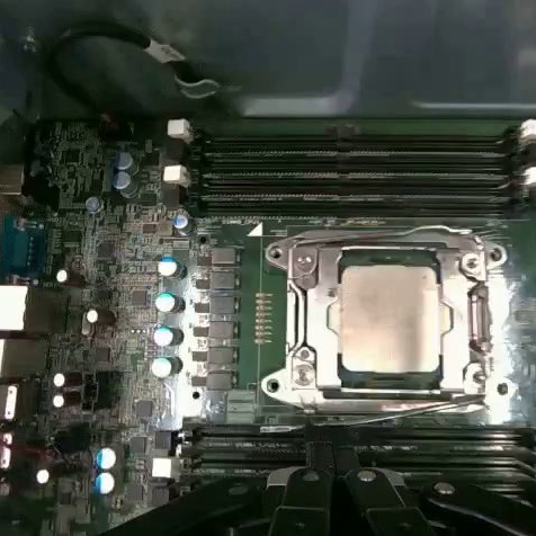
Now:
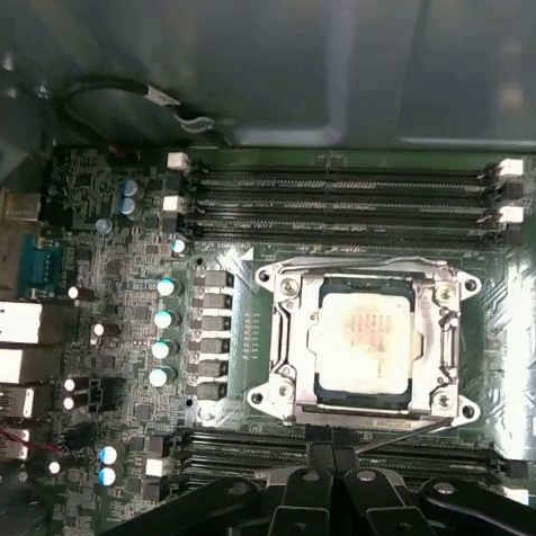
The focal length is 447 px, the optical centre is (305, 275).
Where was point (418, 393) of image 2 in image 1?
[449, 370]
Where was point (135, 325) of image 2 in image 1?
[132, 312]
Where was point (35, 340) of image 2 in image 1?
[20, 327]
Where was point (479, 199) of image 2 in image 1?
[500, 164]
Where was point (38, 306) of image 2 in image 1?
[24, 288]
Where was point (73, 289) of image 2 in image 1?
[62, 273]
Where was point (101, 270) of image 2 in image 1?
[93, 253]
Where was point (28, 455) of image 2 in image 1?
[11, 463]
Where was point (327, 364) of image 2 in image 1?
[350, 343]
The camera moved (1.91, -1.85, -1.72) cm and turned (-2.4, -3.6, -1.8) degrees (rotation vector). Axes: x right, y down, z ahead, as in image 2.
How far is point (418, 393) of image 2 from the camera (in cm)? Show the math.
Match in image 1: (449, 370)
Lens distortion: small
With the camera's turn undone = (449, 370) rotated by (2.4, 3.6, 1.8) degrees = (476, 357)
Parallax in x = 476 - 418 = 58 px
Pixels from centre = 476 - 305 = 171 px
Depth = (focal length × move right - pixels from centre × move ahead) / parallax = (447 × 1.91 - 171 × (-1.72)) / 58 = (853.77 - (-294.12)) / 58 = 1147.89 / 58 = 19.8 cm
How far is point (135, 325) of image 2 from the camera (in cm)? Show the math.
Match in image 1: (132, 312)
Lens distortion: small
With the camera's turn undone = (132, 312) rotated by (2.4, 3.6, 1.8) degrees = (163, 288)
Parallax in y = 288 - 325 = -37 px
Pixels from centre = 288 - 275 = 13 px
Depth = (focal length × move down - pixels from centre × move ahead) / parallax = (447 × (-1.85) - 13 × (-1.72)) / (-37) = (-826.95 - (-22.36)) / (-37) = -804.59 / (-37) = 21.7 cm
